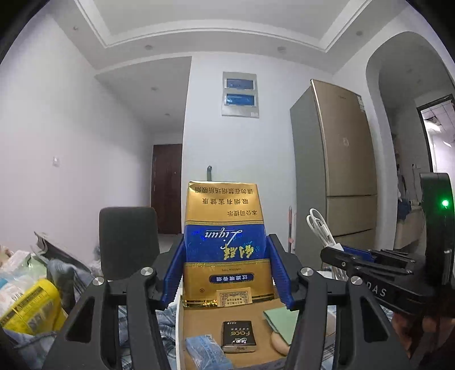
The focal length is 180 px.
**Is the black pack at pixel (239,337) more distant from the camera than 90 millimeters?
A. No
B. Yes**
B

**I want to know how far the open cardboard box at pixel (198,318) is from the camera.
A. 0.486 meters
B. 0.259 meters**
B

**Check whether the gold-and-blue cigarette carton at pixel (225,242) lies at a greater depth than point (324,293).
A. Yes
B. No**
A

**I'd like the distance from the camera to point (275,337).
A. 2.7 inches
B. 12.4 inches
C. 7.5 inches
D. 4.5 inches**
C

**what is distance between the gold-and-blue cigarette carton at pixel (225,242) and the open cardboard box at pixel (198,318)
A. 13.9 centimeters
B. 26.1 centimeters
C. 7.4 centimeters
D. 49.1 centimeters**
B

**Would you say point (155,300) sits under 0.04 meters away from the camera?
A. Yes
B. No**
B

